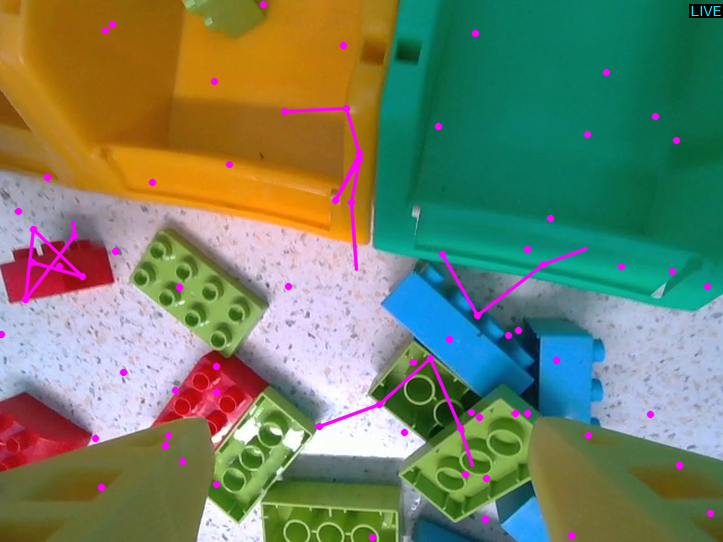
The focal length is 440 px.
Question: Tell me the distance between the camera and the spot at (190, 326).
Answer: Roughly 208 mm

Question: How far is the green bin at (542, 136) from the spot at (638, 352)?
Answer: Roughly 103 mm

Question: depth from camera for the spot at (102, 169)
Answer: Roughly 175 mm

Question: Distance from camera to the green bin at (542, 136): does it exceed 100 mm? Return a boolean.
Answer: True

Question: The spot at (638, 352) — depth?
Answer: Roughly 191 mm

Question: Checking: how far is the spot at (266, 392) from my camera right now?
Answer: Roughly 207 mm

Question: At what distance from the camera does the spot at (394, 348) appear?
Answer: Roughly 208 mm

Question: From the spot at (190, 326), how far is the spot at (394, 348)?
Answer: Roughly 97 mm

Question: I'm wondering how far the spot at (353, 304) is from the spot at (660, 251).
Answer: Roughly 124 mm

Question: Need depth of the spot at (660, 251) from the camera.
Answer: Roughly 149 mm

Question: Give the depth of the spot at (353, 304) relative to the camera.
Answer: Roughly 209 mm

